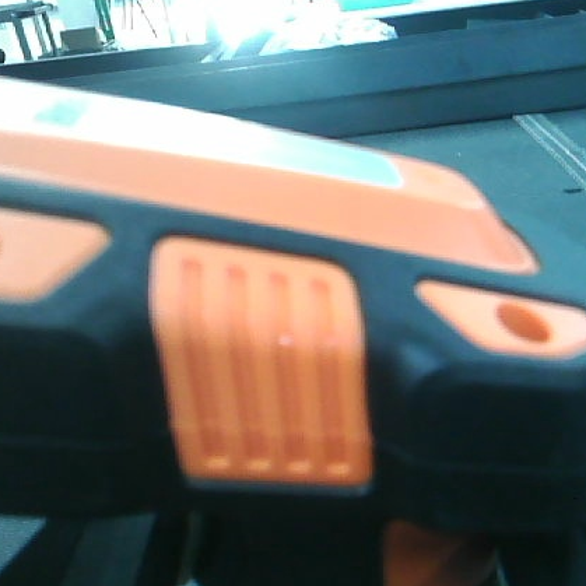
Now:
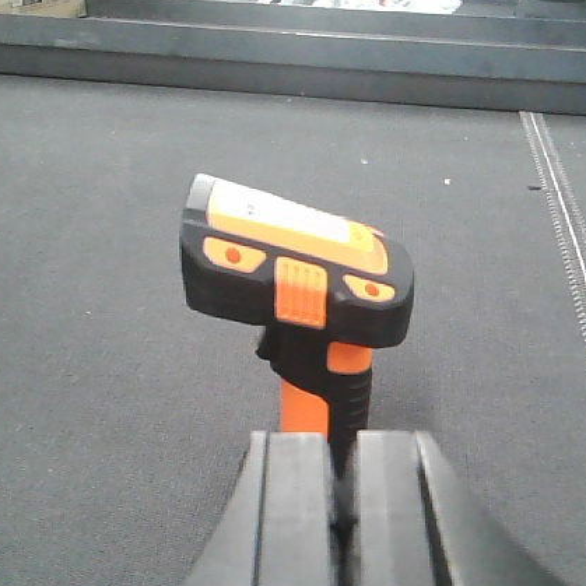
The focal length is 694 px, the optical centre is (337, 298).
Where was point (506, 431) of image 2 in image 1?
out of view
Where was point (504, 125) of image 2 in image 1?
[499, 133]
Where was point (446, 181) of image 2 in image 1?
hidden
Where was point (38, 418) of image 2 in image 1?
out of view
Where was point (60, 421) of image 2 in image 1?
out of view
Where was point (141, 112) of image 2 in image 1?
out of view
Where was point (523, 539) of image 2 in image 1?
out of view
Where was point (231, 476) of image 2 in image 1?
out of view
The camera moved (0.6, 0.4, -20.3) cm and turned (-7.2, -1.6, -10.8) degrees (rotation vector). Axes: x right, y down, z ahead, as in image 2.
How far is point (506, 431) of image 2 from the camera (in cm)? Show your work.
In image 1: out of view, so can't triangulate
Depth ≈ 43.0 cm
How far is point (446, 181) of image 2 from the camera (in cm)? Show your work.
In image 1: hidden, so can't triangulate
Depth ≈ 70.1 cm
